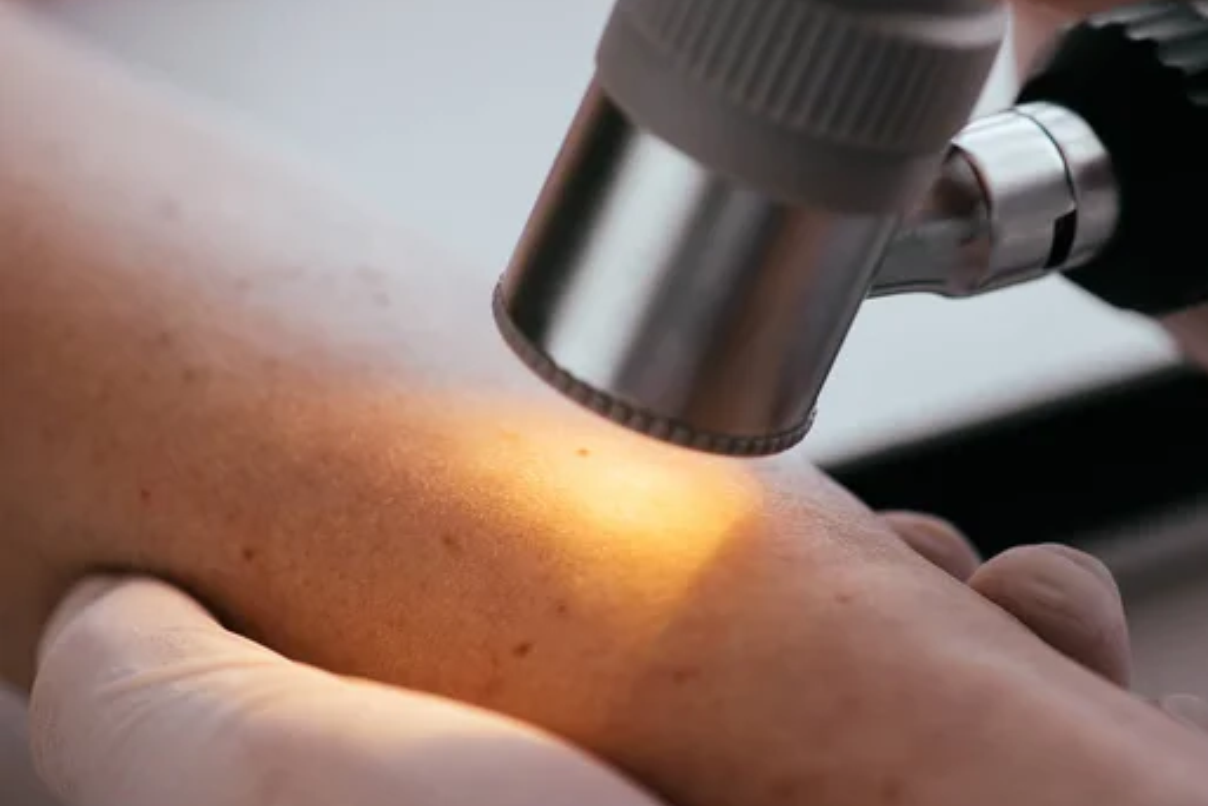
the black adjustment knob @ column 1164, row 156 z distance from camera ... 276 mm
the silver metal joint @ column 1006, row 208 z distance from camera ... 262 mm
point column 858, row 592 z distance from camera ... 271 mm
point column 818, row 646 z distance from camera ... 266 mm
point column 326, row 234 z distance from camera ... 308 mm
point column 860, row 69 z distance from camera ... 209 mm
